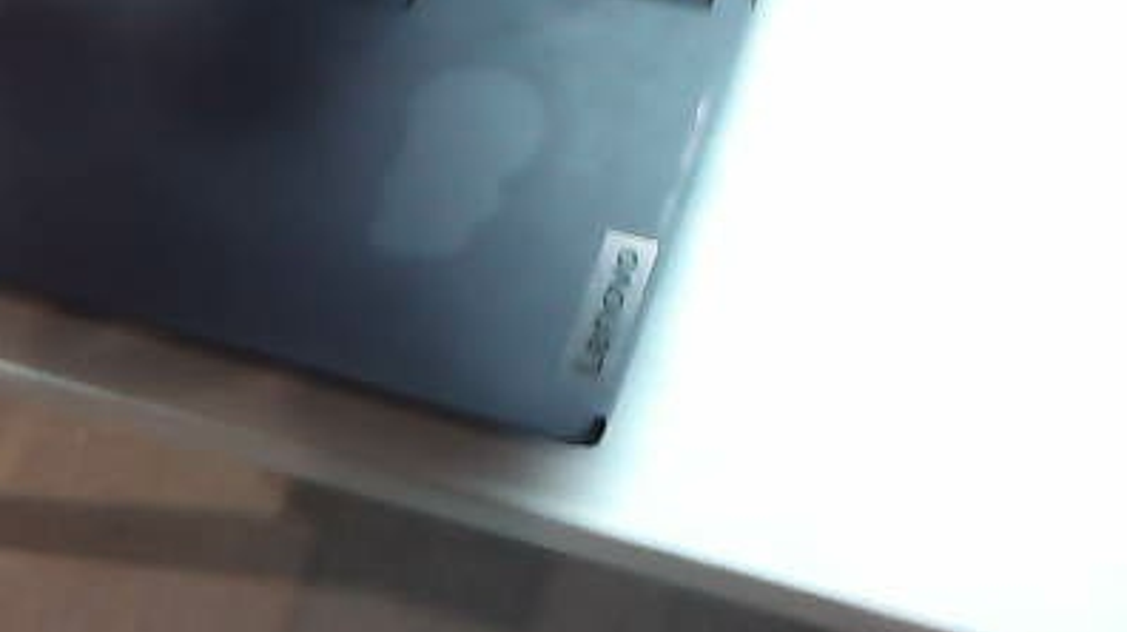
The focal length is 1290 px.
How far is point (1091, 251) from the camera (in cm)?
25.4
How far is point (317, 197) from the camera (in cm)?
25.8
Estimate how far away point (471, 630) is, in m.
0.962
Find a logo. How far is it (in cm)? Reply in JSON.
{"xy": [624, 266], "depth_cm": 24.3}
